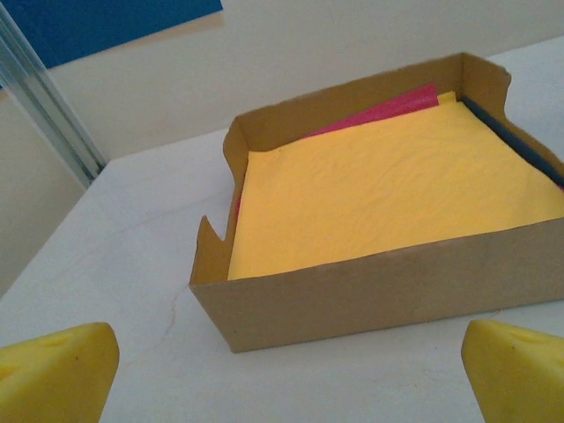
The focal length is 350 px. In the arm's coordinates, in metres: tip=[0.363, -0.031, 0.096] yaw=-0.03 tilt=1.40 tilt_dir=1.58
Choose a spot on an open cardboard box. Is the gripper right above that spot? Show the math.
Open cardboard box: pixel (379, 286)
Going straight down, the gripper lands: below the image
Error right in the image ~ 0.031 m
Error up in the image ~ 0.050 m
Image right, in the arm's axes = (cos(yaw), sin(yaw)) = (cos(-0.03), sin(-0.03)) = (1.000, -0.030)
Image up, in the arm's axes = (-sin(yaw), cos(yaw)) = (0.030, 1.000)
Move = error right * image right + error up * image up = 0.031 * (1.000, -0.030) + 0.050 * (0.030, 1.000) = (0.033, 0.049) m
Goal = tip + move = (0.363, -0.031) + (0.033, 0.049) = (0.396, 0.018) m
Length of the move = sqrt(0.033**2 + 0.049**2) = 0.059 m
Lined up (within 0.02 m)? 0.059 >= 0.02, so no
